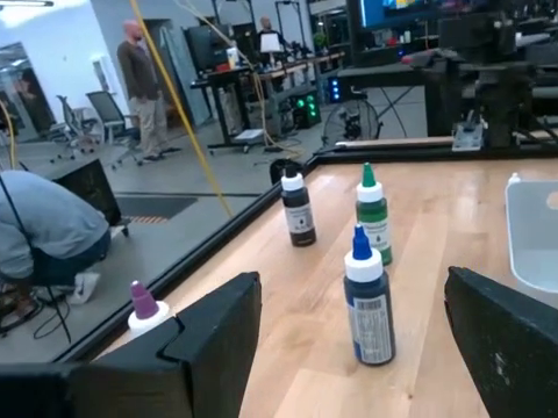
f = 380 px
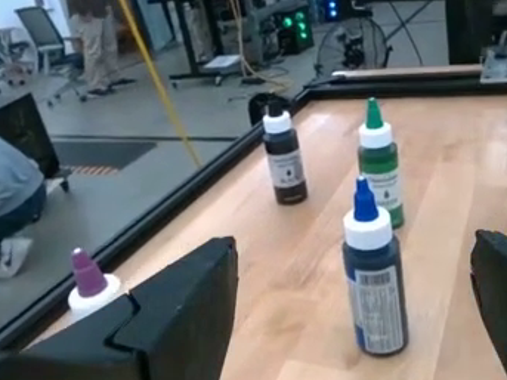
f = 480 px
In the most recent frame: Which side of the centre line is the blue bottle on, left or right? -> Right
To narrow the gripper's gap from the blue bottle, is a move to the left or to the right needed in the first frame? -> Right
